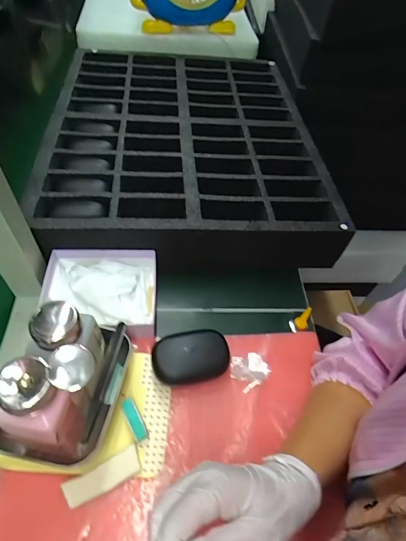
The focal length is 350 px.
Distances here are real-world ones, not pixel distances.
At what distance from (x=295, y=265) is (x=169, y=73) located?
1.564 ft

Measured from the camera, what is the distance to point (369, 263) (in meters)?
1.134

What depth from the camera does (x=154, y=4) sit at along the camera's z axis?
763 millimetres

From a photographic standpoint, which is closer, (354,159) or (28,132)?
(354,159)

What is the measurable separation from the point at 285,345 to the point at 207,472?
0.690 ft

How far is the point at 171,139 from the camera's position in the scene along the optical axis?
1.840ft

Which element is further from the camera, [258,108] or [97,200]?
[258,108]

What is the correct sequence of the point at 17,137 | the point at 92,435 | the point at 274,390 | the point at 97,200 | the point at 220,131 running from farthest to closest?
the point at 17,137
the point at 220,131
the point at 97,200
the point at 274,390
the point at 92,435

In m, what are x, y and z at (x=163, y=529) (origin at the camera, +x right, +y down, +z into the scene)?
(-0.026, 0.172, 0.229)

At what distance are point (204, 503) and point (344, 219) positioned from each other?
0.386 m

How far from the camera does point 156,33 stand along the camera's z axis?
799 mm

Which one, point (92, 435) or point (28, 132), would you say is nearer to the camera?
point (92, 435)

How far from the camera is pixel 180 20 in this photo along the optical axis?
2.618 feet

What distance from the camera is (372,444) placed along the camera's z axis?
26.5 centimetres

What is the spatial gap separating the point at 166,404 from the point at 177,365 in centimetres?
4.4

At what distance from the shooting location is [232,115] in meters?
0.626

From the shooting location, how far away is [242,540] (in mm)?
219

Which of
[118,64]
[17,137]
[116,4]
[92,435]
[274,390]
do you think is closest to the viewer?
[92,435]

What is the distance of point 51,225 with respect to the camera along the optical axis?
419 millimetres

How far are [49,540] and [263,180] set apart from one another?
478 millimetres

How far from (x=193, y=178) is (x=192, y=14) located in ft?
1.771

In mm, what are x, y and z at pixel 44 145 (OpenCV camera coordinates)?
(-235, -186, 513)

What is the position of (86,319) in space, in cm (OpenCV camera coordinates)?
(-10.7, 4.5, 31.7)
